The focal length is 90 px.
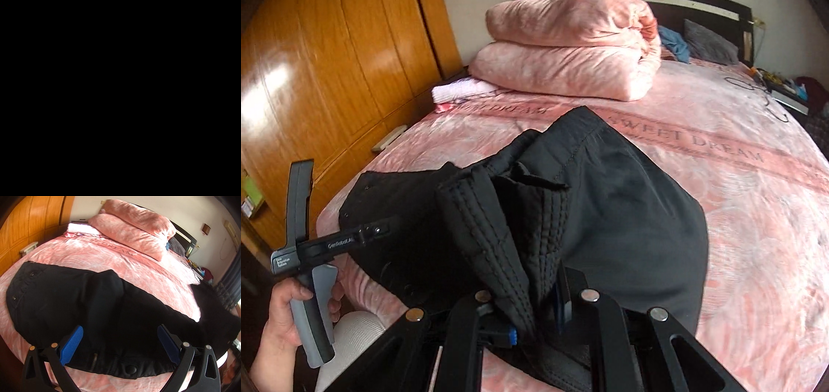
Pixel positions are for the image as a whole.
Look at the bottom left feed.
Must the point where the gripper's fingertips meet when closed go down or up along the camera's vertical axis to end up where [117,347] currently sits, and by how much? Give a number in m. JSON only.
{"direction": "down", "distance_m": 0.051}

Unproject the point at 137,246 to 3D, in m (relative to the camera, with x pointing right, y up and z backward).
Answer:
(0.119, 0.352, -0.547)

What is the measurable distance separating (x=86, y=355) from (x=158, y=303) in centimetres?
20.9

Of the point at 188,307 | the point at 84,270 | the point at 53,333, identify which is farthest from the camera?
the point at 188,307

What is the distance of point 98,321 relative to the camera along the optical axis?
16.0 centimetres

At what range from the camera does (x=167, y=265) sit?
25.26 inches

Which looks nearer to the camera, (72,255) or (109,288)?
(109,288)

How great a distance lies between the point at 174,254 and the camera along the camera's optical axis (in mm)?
1225

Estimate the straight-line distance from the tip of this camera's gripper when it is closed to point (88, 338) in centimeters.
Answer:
6.1

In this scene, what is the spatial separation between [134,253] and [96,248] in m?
0.249

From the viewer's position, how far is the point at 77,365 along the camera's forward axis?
109 mm

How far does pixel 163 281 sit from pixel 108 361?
41.4cm

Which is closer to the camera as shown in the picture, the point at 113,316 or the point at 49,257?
the point at 113,316

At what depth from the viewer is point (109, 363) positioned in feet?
0.410

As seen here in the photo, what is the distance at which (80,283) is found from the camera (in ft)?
0.627

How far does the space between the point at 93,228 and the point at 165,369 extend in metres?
0.831

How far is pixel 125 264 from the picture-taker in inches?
15.80

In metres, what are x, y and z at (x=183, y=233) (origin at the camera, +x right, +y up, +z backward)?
(1.295, 1.305, -1.182)

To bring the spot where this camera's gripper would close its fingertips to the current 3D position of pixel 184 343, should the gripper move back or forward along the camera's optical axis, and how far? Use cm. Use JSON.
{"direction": "back", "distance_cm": 6.6}

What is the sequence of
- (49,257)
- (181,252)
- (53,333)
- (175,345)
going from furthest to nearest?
(181,252) → (49,257) → (53,333) → (175,345)

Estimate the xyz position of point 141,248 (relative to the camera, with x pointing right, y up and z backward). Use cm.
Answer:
(14.8, 33.9, -55.2)

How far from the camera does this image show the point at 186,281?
58.7cm

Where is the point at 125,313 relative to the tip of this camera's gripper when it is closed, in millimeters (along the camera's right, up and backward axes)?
(11, 2, -60)

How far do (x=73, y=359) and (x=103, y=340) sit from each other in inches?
2.53

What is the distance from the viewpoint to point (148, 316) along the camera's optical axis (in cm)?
20.1

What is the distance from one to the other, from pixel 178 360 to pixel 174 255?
1519mm
